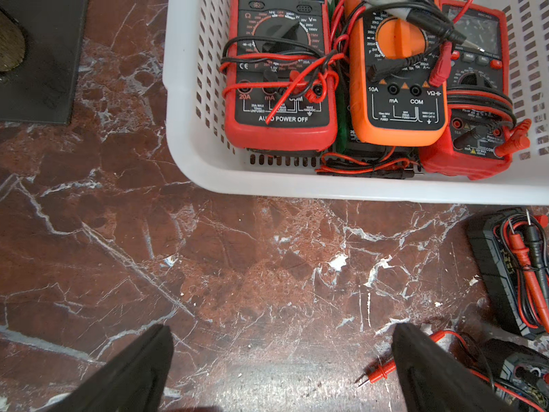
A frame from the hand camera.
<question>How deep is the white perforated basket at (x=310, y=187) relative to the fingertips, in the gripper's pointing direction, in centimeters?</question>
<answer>7.1 cm.</answer>
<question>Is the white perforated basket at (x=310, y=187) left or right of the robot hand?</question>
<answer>Right.</answer>
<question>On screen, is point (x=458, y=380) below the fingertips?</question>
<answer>Yes.</answer>
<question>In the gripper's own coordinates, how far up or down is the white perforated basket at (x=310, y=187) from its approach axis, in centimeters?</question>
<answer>Up: 3.2 cm.</answer>
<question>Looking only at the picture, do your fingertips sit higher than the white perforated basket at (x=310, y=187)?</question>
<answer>No.</answer>
